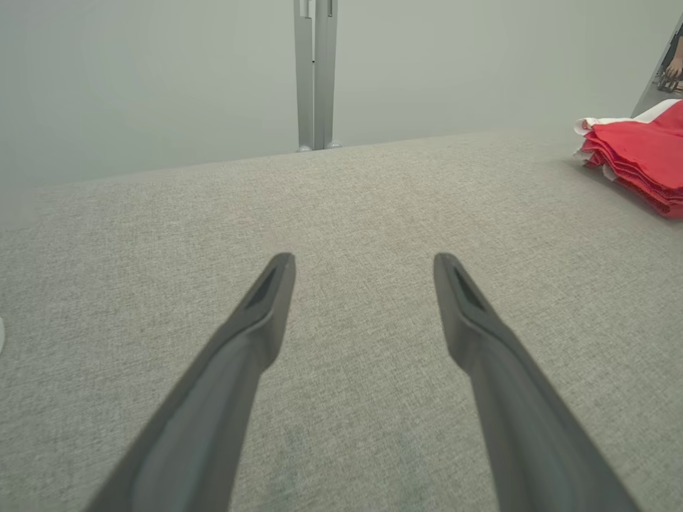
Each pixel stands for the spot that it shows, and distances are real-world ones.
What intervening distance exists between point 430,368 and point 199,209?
0.213 meters

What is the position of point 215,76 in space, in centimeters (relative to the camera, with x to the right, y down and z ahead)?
(-20.8, -29.9, 57.1)

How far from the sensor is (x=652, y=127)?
0.353 meters

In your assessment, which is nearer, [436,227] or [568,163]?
[436,227]

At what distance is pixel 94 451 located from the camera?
0.146 meters

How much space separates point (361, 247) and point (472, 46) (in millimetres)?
694

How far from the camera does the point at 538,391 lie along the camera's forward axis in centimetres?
6.3

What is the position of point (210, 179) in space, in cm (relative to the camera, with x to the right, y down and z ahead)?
(-12.5, -7.4, 33.6)

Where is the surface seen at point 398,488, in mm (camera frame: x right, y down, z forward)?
(24, 96, 144)

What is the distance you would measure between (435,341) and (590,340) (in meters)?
0.097

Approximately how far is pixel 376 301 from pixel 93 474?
0.154 meters

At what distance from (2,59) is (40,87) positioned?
0.171ft

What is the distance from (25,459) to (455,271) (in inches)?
7.36

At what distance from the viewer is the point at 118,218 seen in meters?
0.271

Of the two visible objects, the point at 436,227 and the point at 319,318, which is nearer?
the point at 319,318

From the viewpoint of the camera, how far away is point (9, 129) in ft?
1.637

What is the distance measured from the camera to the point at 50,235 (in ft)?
0.829

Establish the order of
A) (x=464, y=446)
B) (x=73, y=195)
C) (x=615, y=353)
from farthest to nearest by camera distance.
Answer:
(x=73, y=195) → (x=615, y=353) → (x=464, y=446)

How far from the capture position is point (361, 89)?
0.690 metres

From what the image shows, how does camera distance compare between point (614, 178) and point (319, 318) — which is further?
point (614, 178)

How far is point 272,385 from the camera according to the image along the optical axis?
0.172 m

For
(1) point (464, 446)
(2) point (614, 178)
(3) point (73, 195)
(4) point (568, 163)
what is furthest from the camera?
(4) point (568, 163)

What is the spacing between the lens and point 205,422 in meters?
0.062
